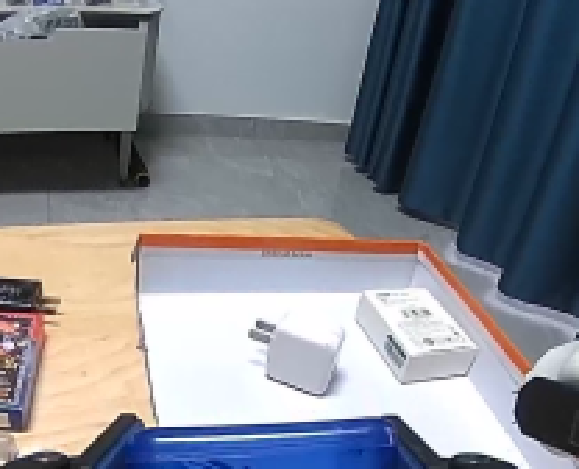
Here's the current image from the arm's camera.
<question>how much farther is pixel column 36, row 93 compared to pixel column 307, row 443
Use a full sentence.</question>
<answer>Behind pixel column 307, row 443, at a greater camera distance, sits pixel column 36, row 93, by 1.077 m.</answer>
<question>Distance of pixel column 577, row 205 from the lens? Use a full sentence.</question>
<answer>The distance between the lens and pixel column 577, row 205 is 1.199 m.</answer>
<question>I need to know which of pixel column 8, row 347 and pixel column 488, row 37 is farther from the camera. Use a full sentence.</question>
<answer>Comparing how far pixel column 8, row 347 and pixel column 488, row 37 are from the camera, the farther is pixel column 488, row 37.</answer>
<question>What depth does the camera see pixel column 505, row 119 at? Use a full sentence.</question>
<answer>The distance between the lens and pixel column 505, row 119 is 1.346 m.</answer>
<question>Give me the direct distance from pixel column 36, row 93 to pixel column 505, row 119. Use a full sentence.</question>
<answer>In the real scene, pixel column 36, row 93 and pixel column 505, row 119 are separated by 1.055 m, point to point.</answer>
